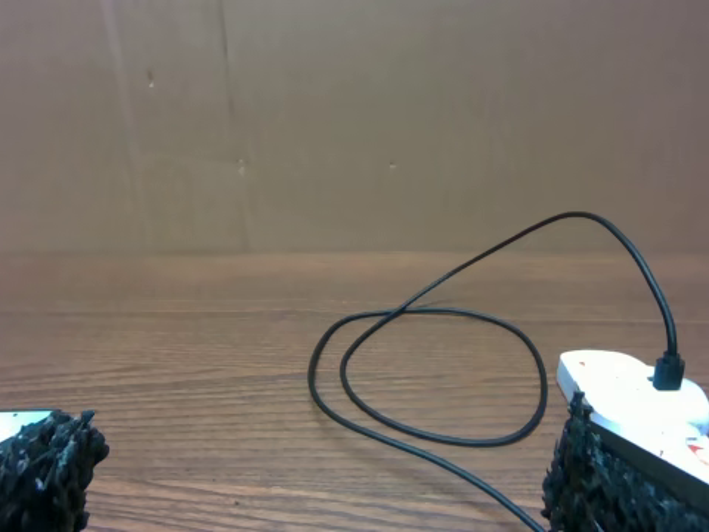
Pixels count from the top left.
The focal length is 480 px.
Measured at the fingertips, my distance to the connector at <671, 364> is 275mm.
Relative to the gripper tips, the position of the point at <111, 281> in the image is higher.
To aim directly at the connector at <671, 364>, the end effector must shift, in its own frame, down.
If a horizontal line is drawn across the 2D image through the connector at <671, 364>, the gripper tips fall below it.
